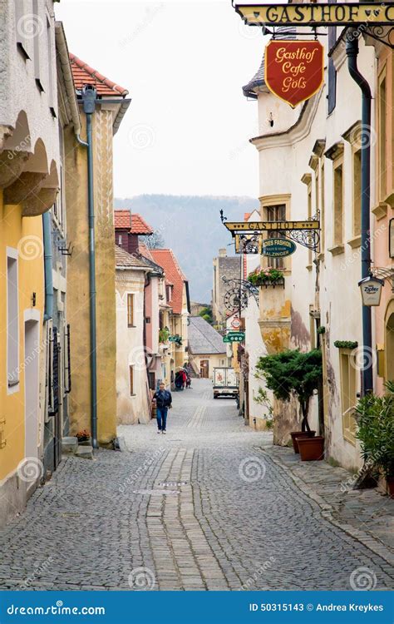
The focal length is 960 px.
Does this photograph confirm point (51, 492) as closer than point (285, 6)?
No

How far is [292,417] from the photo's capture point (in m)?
25.9

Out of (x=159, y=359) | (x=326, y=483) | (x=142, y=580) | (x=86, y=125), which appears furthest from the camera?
(x=159, y=359)

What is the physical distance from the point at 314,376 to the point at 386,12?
10400 millimetres

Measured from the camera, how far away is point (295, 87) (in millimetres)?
16750

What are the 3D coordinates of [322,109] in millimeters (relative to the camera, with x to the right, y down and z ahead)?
(2734, -4423, 21078)

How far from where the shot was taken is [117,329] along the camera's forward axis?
41844 millimetres

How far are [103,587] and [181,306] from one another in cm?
6942

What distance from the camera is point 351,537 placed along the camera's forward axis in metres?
9.88

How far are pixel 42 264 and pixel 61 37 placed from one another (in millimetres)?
3870

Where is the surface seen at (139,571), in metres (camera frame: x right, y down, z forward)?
(-0.49, 2.20, 8.20)

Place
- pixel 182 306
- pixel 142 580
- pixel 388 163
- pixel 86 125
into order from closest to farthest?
pixel 142 580 → pixel 388 163 → pixel 86 125 → pixel 182 306

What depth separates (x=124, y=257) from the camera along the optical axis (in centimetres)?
4222

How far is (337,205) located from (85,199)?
633cm

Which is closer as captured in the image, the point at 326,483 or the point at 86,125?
the point at 326,483

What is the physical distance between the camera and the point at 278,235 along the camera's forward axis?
83.6ft

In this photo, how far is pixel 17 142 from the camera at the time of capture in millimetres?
9320

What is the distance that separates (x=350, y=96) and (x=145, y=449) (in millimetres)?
10982

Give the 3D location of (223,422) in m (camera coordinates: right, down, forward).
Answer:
(1.15, 4.83, 42.31)

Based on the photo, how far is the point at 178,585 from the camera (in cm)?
764

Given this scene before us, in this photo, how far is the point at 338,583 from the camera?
24.8 feet

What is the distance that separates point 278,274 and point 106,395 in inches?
264

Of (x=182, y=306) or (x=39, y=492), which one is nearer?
(x=39, y=492)
